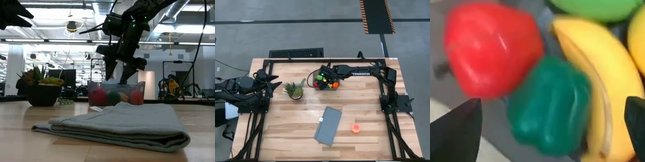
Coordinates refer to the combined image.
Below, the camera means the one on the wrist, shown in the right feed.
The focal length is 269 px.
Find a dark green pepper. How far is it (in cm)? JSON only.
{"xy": [549, 107], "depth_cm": 13.8}
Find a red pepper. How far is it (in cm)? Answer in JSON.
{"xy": [490, 48], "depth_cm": 14.3}
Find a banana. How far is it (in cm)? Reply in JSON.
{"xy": [608, 97], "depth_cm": 14.7}
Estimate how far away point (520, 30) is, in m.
0.151
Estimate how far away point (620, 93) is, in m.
0.148
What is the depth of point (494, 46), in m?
0.143
